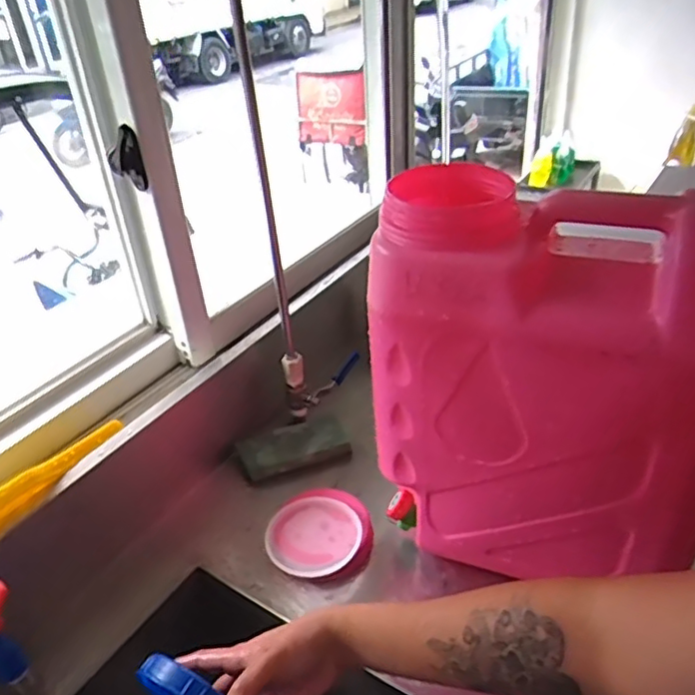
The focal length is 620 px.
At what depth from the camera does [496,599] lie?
1.519 feet

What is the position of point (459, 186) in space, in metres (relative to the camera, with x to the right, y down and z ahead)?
(0.108, -0.155, 0.593)

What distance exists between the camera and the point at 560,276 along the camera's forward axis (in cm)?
50.6

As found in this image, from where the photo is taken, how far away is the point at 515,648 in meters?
0.438

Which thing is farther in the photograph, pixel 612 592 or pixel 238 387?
pixel 238 387

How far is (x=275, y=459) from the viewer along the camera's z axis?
831 millimetres

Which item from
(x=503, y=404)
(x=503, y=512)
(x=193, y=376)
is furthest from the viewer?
(x=193, y=376)

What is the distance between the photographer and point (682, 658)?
1.118 feet

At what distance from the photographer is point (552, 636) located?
0.424m

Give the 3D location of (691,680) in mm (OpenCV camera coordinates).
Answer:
(188, 182, 337)

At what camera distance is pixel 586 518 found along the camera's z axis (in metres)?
0.564

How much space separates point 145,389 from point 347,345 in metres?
0.391

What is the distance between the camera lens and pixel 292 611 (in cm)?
67.3

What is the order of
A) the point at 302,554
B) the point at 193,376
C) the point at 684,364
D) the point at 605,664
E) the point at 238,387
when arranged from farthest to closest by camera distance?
the point at 238,387, the point at 193,376, the point at 302,554, the point at 684,364, the point at 605,664

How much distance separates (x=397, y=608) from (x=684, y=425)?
26.9cm

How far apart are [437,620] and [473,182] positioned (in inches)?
15.11

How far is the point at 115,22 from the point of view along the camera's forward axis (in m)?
0.623

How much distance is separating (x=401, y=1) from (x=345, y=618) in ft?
2.950

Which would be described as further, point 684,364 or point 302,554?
point 302,554

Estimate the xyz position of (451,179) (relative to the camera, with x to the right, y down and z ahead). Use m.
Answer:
(0.099, -0.160, 0.587)

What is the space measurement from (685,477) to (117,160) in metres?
0.634

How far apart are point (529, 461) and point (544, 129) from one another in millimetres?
2089

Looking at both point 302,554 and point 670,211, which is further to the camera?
point 302,554
